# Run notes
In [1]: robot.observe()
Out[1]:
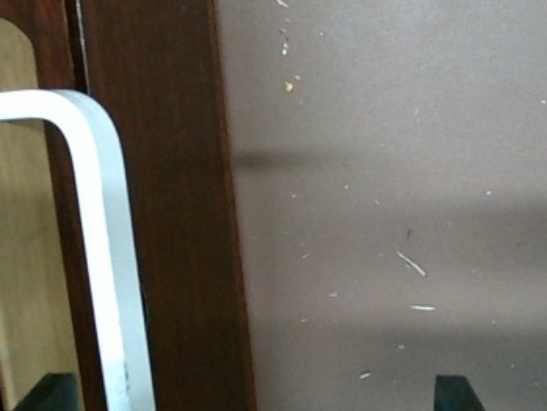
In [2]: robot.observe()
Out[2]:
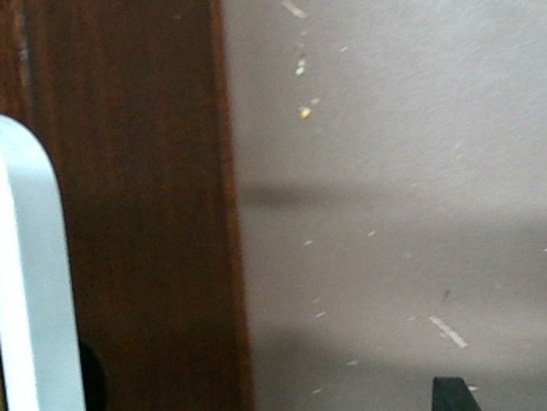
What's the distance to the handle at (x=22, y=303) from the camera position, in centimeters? 11.2 cm
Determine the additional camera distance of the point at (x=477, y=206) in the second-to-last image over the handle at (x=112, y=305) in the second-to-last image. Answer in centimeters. 10.9 cm
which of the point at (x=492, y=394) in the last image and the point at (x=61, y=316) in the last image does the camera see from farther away the point at (x=492, y=394) in the last image
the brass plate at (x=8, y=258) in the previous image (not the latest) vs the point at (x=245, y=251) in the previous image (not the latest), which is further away the point at (x=245, y=251) in the previous image (not the latest)
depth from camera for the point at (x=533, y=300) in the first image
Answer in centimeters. 27.6 cm
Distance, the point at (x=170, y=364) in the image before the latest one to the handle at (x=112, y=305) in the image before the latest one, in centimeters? 9.0 cm
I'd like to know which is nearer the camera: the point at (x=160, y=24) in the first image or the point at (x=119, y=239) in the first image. the point at (x=119, y=239) in the first image
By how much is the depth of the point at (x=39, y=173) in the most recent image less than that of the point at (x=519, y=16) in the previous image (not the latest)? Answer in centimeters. 13.7 cm
